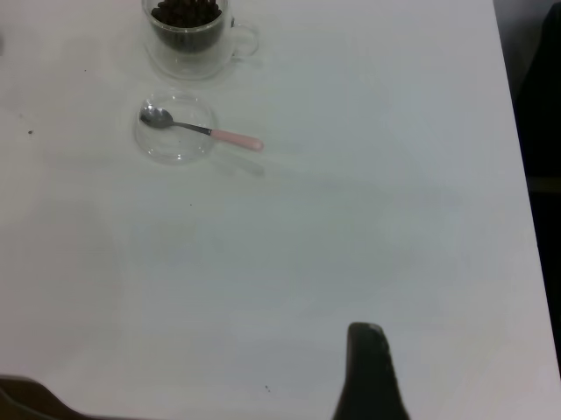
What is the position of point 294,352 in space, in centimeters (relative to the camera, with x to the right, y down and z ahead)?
(1.6, 11.8, 45.6)

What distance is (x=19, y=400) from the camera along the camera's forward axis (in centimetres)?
42.7

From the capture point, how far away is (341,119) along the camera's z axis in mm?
576

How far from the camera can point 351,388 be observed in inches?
3.73

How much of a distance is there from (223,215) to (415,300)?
0.196m

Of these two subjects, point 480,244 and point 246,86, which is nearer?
point 480,244

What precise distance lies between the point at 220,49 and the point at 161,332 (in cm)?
32.9

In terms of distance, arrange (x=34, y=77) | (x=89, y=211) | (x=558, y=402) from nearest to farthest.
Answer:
(x=558, y=402) → (x=89, y=211) → (x=34, y=77)

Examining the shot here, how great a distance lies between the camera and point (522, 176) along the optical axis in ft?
1.816

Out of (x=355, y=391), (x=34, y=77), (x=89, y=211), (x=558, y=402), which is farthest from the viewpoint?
(x=34, y=77)

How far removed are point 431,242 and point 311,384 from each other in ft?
0.587

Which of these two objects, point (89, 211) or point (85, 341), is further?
point (89, 211)

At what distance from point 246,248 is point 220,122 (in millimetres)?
150

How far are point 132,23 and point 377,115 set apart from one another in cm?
30.2

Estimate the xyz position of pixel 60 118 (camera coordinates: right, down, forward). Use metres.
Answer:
(-0.222, -0.100, 0.556)

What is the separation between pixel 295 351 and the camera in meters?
0.457

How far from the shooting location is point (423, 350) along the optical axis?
463 millimetres

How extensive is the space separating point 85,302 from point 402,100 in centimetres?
38.8

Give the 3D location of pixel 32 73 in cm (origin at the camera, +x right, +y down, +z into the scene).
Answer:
(-26.2, -15.2, 58.1)

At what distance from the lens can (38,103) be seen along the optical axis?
563 mm

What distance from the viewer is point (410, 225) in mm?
520

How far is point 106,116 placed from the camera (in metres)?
0.560

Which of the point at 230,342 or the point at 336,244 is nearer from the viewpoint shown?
the point at 230,342
